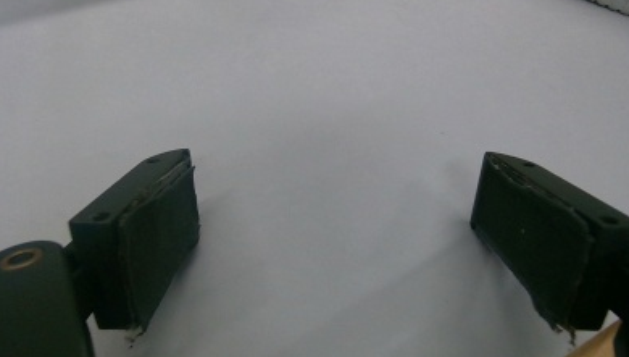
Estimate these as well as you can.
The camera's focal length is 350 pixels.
- Find the depth of the spot at (x=207, y=180). Report lengths in centimeters. Return JSON.
- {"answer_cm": 11.3}
- Range to the spot at (x=134, y=92) (centimeters)? Return JSON.
- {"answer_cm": 13.4}
- Which sits closer to the camera, the spot at (x=416, y=317) or the spot at (x=249, y=28), in this frame? Return JSON.
- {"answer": "spot at (x=416, y=317)"}
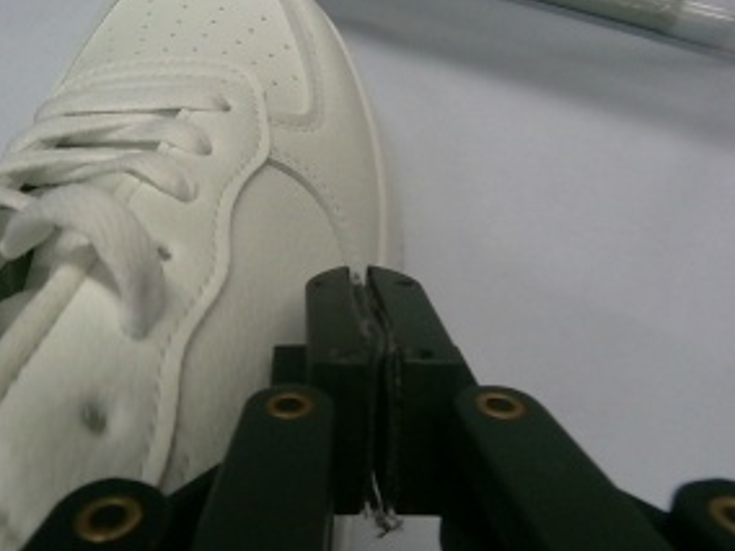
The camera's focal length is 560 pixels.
- Find the depth of the spot at (x=669, y=216). Report lengths in centimeters. Return JSON.
- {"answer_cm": 18.1}
- Range to the spot at (x=109, y=177) (centimeters)? Return JSON.
- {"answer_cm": 11.3}
- Which sits closer to the camera, the spot at (x=694, y=133) or the spot at (x=562, y=513), in this frame? Return JSON.
- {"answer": "spot at (x=562, y=513)"}
